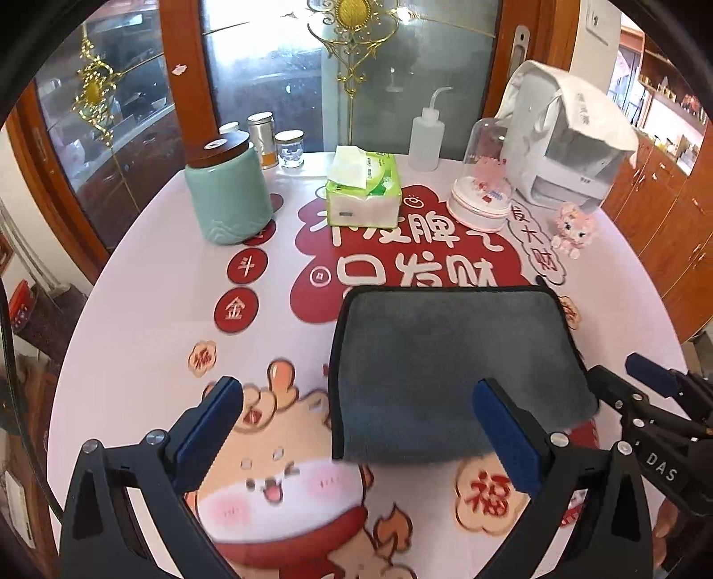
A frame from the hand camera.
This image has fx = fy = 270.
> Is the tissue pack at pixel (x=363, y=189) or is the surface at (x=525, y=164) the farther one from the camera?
surface at (x=525, y=164)
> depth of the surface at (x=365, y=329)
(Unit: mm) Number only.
269
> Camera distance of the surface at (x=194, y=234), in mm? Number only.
373
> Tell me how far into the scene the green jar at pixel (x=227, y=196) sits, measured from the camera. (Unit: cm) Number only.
29.4
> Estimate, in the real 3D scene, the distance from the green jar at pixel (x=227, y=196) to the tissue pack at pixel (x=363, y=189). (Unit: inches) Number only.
6.8
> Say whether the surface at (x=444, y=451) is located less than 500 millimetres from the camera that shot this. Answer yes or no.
yes
